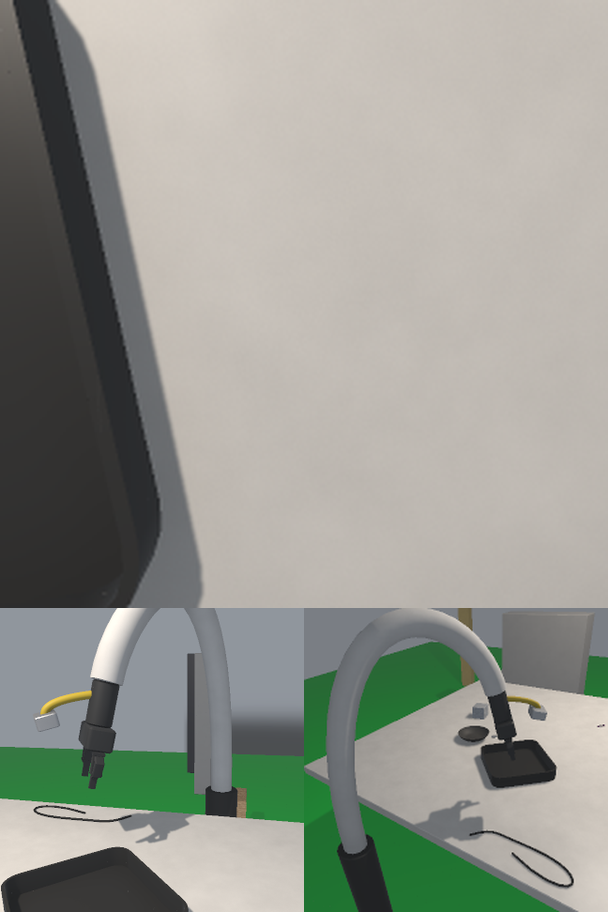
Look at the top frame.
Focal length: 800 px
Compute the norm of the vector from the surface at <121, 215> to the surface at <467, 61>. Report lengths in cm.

11.3

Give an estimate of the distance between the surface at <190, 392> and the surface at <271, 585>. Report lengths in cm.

7.1

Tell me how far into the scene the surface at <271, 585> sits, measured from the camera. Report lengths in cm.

25.8

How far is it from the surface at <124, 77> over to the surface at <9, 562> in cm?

15.5

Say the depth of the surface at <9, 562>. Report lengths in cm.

25.4

